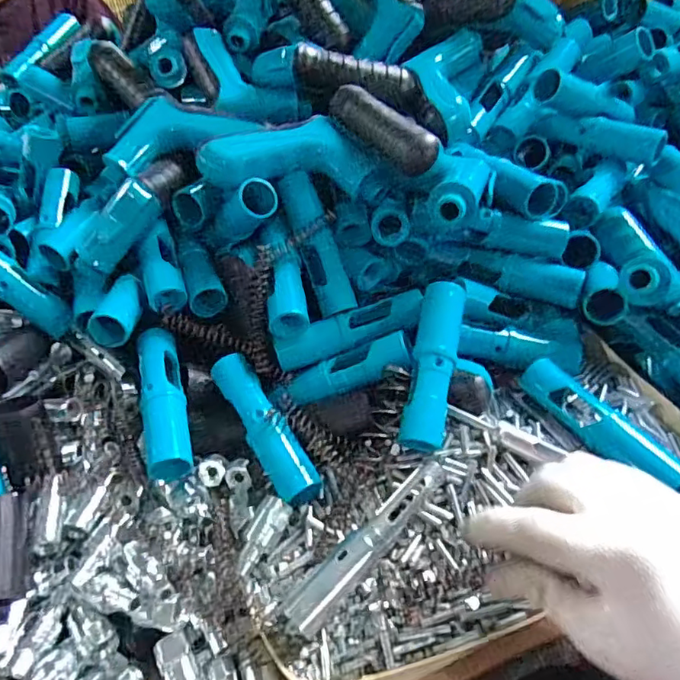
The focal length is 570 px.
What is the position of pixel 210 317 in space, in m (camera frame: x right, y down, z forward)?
(-0.105, -0.018, 0.459)

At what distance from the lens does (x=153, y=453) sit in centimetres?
38.4

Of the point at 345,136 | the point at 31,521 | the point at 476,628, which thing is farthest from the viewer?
the point at 345,136

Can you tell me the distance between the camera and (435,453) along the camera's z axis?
15.34 inches

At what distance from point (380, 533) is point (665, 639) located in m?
0.15

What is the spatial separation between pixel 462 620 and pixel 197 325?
28.3 cm

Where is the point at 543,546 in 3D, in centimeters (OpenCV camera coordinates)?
(9.6, 9.7, 26.7)

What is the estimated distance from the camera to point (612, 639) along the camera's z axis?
0.26 metres

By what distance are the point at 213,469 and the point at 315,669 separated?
160mm

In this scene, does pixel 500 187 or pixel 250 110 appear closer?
pixel 500 187

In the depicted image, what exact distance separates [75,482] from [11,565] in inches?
2.47

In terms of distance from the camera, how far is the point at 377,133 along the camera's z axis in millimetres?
438

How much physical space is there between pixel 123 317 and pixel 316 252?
15.7cm

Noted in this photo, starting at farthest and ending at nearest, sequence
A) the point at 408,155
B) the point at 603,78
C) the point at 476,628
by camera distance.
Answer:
the point at 603,78 > the point at 408,155 > the point at 476,628

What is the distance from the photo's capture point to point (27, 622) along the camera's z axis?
0.36 m

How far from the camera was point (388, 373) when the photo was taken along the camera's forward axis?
40.6cm

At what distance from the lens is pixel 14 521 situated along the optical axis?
14.32 inches

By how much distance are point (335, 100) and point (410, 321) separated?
0.638 feet

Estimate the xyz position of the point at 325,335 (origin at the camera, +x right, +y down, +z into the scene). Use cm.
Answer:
(-1.1, -0.4, 44.2)

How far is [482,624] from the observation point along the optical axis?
1.090 feet

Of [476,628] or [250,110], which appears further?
[250,110]

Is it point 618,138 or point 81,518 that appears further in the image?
point 618,138

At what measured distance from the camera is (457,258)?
466mm
